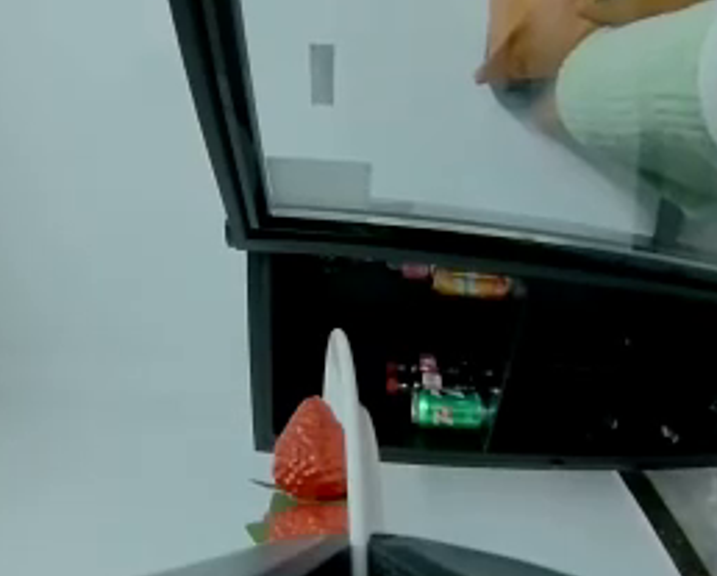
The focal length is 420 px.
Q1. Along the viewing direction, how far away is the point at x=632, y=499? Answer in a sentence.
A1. In this image, the depth of the point at x=632, y=499 is roughly 90.4 cm.

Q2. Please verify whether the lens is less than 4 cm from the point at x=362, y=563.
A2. no

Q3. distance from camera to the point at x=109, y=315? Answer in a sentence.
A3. From the viewpoint of this photo, the point at x=109, y=315 is 111.4 cm away.

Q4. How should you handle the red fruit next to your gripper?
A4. Grip it gently to avoid bruising

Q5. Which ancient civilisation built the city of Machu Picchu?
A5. The Inca

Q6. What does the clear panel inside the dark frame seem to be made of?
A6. Glass or clear plastic

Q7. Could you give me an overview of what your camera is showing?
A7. A red strawberry sits by the pale, thin tips of my gripper at the bottom of the view. Behind it is an open, dark compartment holding a few drinks, including a green can, with a glass-panelled door or lid above. Someone's hand and pale green sleeve show at the top right, and the surroundings are mostly whitish.

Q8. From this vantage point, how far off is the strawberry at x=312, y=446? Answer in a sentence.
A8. From the lens, the strawberry at x=312, y=446 is about 14.0 cm away.

